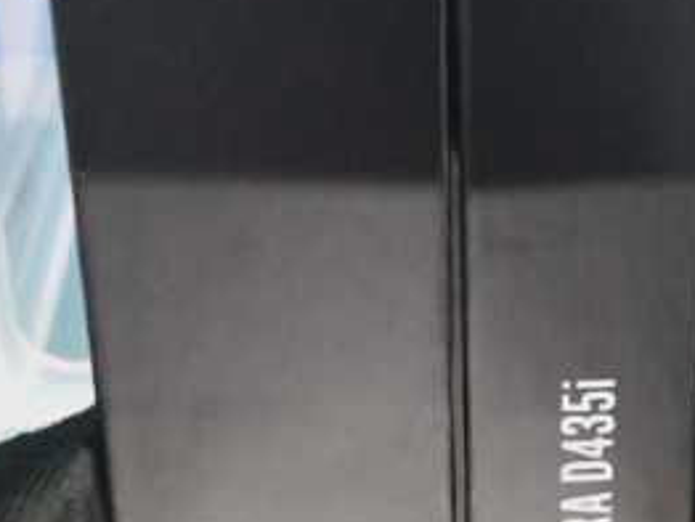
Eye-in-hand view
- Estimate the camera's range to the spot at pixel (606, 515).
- That's 158 mm.
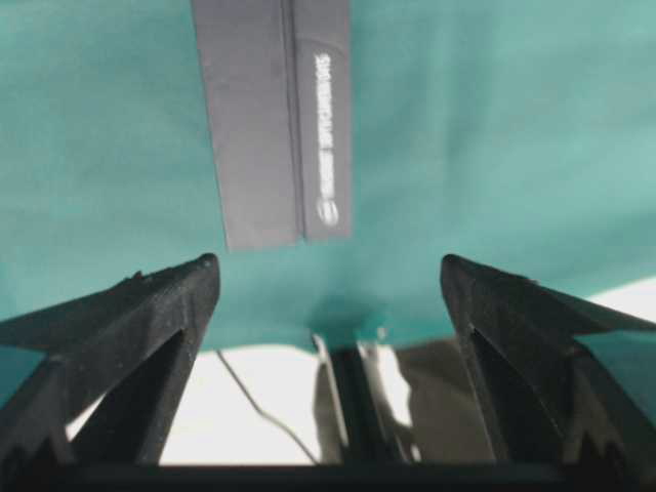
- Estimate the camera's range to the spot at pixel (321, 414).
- That's 468 mm.
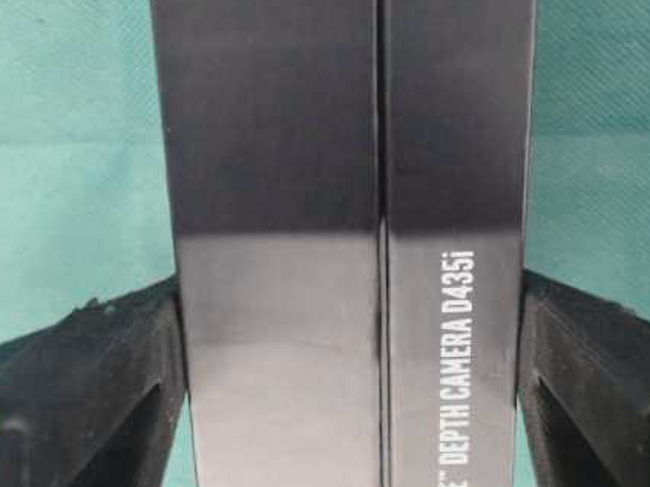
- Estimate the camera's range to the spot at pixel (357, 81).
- That's 140 mm.
